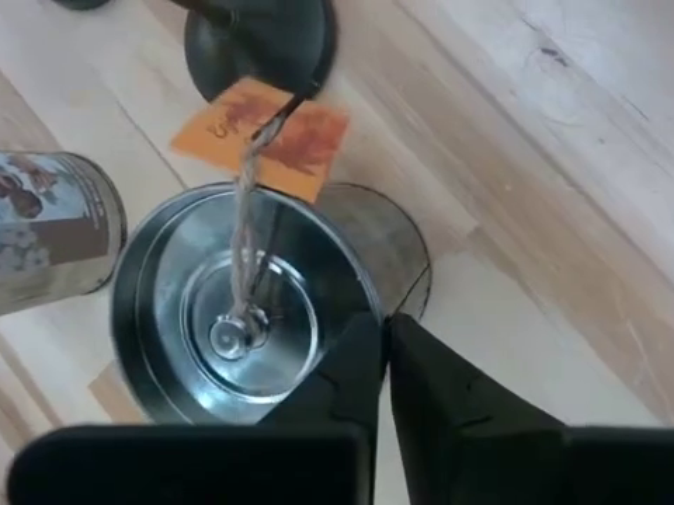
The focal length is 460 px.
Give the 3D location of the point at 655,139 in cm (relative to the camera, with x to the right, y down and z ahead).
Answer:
(10.5, -3.7, 14.9)

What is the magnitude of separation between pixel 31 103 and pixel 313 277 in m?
0.213

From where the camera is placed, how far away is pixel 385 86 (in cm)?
17.6

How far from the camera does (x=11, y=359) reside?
272 millimetres

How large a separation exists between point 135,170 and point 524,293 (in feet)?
0.606

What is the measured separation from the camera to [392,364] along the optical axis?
0.288ft

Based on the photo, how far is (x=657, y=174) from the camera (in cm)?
15.0

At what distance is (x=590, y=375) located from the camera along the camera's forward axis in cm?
16.5

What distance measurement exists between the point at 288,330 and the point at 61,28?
0.209 metres

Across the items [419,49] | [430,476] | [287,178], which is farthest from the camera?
[419,49]

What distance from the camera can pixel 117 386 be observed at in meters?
0.246

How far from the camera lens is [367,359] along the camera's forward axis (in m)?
0.078

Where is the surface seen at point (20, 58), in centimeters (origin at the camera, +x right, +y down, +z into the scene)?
(-16.5, -10.1, 23.8)

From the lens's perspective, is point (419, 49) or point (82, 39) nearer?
point (419, 49)

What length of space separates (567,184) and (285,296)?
108 mm

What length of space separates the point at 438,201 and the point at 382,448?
0.357 ft

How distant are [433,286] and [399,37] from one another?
9.6 cm

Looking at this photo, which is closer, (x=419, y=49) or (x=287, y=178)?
(x=287, y=178)

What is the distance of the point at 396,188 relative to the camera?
180 millimetres

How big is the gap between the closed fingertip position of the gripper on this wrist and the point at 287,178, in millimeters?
44

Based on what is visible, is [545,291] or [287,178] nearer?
[287,178]

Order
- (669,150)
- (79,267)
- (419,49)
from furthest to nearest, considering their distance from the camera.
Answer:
1. (79,267)
2. (419,49)
3. (669,150)

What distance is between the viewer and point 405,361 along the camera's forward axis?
0.079 metres

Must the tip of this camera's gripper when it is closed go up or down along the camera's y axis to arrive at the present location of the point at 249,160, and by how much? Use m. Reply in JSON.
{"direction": "up", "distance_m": 0.042}

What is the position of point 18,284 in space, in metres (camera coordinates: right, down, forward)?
(-0.129, 0.013, 0.184)

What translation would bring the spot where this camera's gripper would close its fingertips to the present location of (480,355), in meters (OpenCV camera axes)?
(0.045, 0.021, 0.069)

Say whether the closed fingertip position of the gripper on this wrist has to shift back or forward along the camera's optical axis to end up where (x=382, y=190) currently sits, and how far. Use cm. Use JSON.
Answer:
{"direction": "forward", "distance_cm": 7.3}
